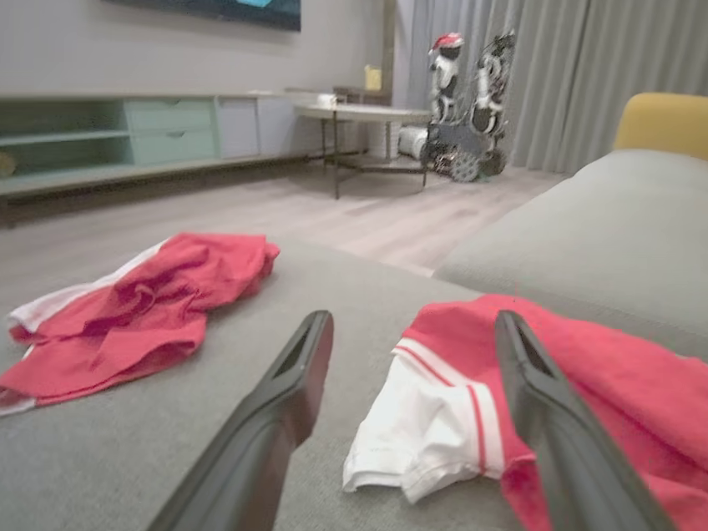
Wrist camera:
how far away is the low TV cabinet at <125, 131> from the round table at <363, 113>
In meters, please. Leave out the unit. Answer: 1.08
Where along the depth axis is the spot at <400, 151>, counting from the camera (meters)? Leave out the unit. Answer: 3.71
Would you say the spot at <385, 419> is behind the spot at <633, 158>, depth-wise, from the camera's view? Answer: Nope
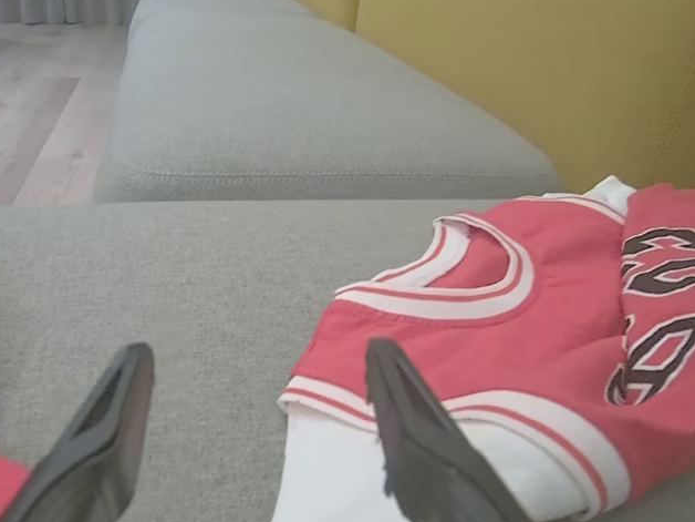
how far away is the spot at <359, 300> from the spot at <282, 336>
In meters, please. Leave out the unit. Answer: 0.04
Where along the depth axis is the spot at <332, 13>, counting from the camera (meters)? Leave out the unit. Answer: 1.69
Would you say the spot at <282, 336> is behind the spot at <214, 221>, depth-wise, from the camera's view? Answer: Nope
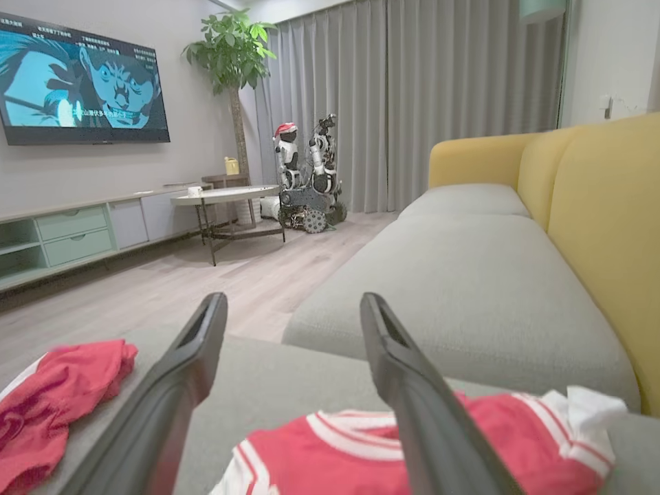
how far away is the spot at <433, 341> from the shirt at <331, 454>
In meters, please. Leave out the unit. Answer: 0.32
Where along the depth axis is the spot at <283, 385>, counting from the camera (meters)? Leave out the unit. Answer: 0.39
Would you say the spot at <93, 425> is behind the shirt at <331, 454>, depth-wise, from the camera's view? Answer: Yep
